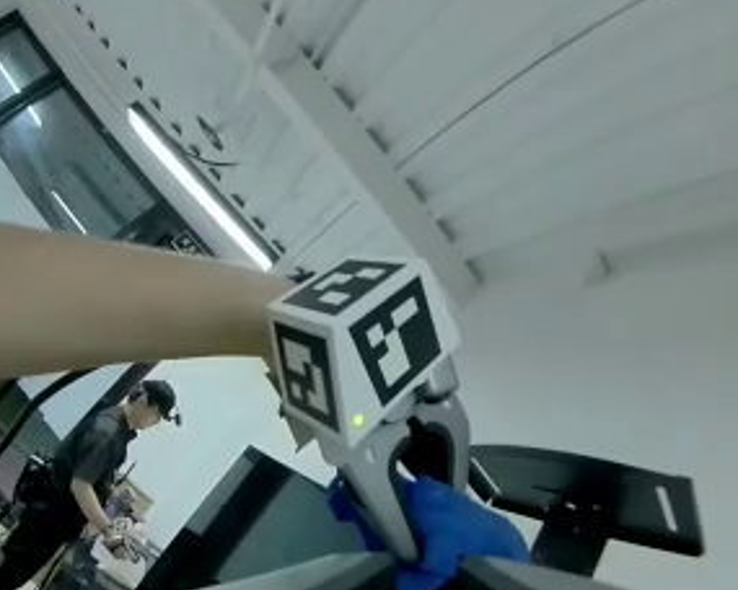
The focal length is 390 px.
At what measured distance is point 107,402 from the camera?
2.674 meters

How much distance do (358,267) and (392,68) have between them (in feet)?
4.776

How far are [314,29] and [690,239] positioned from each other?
1.578 metres

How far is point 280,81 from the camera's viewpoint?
1.540 m

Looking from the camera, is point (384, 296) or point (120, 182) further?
point (120, 182)

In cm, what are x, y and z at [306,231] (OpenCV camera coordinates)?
(-40.2, -41.3, 258.0)

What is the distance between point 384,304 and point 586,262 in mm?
1339

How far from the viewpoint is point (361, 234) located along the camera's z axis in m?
2.202

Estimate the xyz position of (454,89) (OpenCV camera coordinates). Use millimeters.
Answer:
(274, -718, 1292)

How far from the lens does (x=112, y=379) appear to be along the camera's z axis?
274.4cm

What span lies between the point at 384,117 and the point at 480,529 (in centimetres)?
162.1

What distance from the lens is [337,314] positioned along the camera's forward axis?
171mm

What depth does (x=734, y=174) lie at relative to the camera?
0.811m

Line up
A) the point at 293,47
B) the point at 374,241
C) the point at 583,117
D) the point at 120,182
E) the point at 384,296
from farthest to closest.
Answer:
the point at 120,182 → the point at 374,241 → the point at 293,47 → the point at 583,117 → the point at 384,296

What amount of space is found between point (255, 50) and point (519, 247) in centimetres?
132.8

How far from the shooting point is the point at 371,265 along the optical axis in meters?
0.209

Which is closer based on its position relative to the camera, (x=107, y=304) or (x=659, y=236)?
(x=107, y=304)

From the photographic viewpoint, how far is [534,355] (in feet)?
3.728

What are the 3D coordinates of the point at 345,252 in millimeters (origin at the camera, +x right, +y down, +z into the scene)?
(-144, -263, 2441)

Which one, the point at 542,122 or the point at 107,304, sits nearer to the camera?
the point at 107,304

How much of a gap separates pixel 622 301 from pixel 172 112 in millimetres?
3045

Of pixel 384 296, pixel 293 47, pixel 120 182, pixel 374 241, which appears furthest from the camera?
pixel 120 182

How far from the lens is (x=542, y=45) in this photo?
1003 mm
